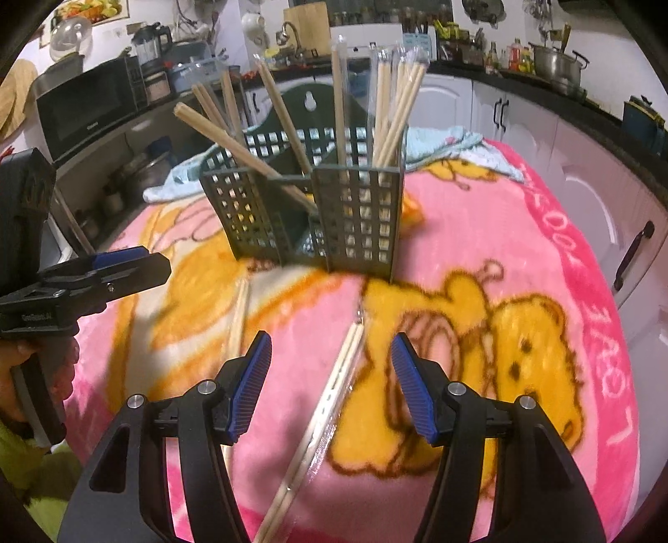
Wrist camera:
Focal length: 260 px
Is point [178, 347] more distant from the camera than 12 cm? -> Yes
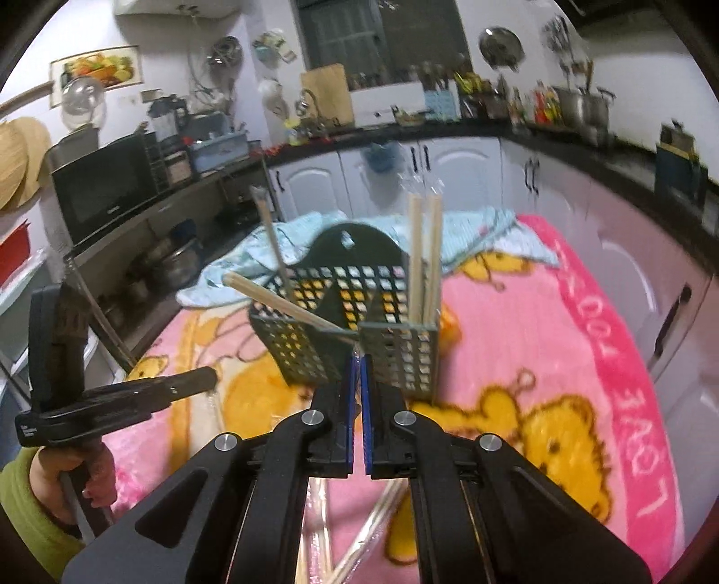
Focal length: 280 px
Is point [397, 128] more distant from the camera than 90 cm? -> Yes
